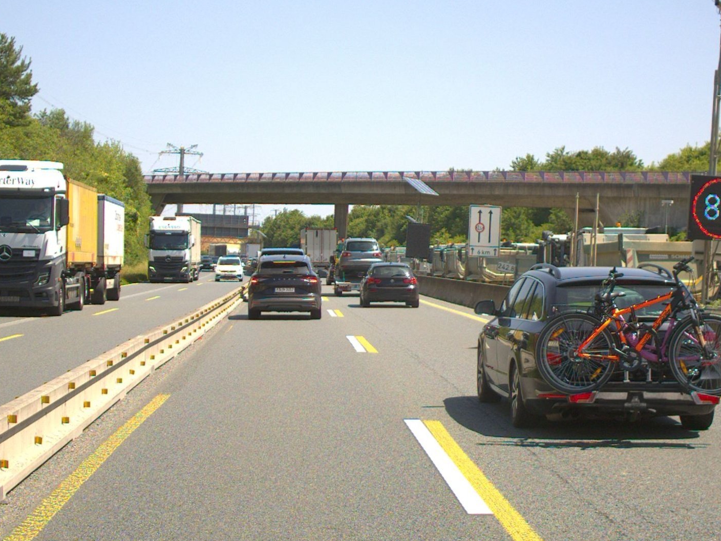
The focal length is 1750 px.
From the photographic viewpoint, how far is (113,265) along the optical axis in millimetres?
56306

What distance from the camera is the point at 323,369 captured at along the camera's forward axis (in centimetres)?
2356

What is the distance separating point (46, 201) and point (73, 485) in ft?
116

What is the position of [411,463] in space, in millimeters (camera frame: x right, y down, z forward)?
(380, 1410, 12937)

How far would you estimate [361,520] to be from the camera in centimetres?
1003

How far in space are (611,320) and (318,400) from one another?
17.7ft

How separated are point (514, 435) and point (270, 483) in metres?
3.83

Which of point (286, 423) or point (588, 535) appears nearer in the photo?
point (588, 535)

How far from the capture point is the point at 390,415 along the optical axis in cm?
1687

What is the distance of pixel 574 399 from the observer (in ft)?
46.5

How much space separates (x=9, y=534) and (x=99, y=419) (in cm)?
536

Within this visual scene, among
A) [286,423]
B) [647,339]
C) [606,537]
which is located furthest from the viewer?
[286,423]

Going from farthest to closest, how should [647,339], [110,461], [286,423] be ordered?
[286,423] > [647,339] > [110,461]

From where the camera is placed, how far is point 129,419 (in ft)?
52.9

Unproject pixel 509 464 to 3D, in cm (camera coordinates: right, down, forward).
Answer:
(109, 141, 1287)

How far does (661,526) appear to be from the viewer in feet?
32.7

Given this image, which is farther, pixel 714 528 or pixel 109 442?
pixel 109 442

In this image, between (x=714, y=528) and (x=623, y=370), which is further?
(x=623, y=370)

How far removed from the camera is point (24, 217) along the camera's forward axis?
4419 centimetres

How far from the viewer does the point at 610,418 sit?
45.6 feet

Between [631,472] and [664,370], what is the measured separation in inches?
52.4

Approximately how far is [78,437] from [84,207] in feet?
104

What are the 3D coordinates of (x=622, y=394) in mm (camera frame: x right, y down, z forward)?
(2028, 957, 13637)
